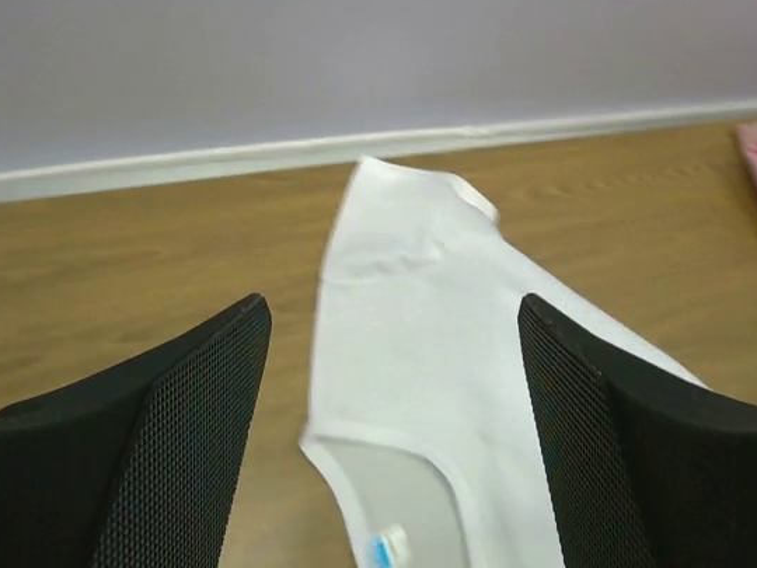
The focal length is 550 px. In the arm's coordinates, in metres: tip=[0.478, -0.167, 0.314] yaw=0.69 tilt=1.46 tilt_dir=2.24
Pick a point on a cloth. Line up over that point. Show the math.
Cloth: pixel (421, 438)
Where the gripper would land: (353, 489)
Error right in the picture ≈ 0.048 m
Error up in the picture ≈ 0.037 m
Picture right, in the arm's axes = (cos(yaw), sin(yaw)) = (cos(0.69), sin(0.69)) = (0.771, 0.637)
Picture up, in the arm's axes = (-sin(yaw), cos(yaw)) = (-0.637, 0.771)
Move = error right × picture right + error up × picture up = 0.048 × (0.771, 0.637) + 0.037 × (-0.637, 0.771) = (0.013, 0.059) m
Target = tip + move = (0.478, -0.167) + (0.013, 0.059) = (0.491, -0.108) m
Length of the move = √(0.013² + 0.059²) = 0.060 m
Lined up before moving (within 0.02 m)? 0.060 ≥ 0.02, so no
